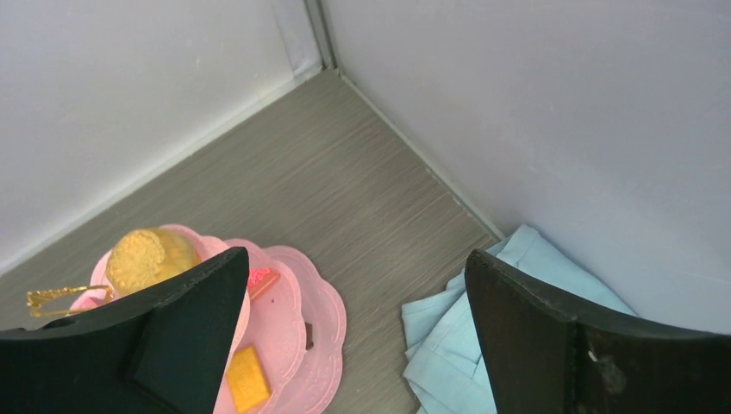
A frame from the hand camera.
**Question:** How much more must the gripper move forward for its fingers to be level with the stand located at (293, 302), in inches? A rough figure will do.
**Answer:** roughly 4 in

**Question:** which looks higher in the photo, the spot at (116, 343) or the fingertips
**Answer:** the fingertips

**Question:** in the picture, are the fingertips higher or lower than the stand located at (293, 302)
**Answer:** higher

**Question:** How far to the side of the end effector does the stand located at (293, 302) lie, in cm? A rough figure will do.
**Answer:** left 7 cm

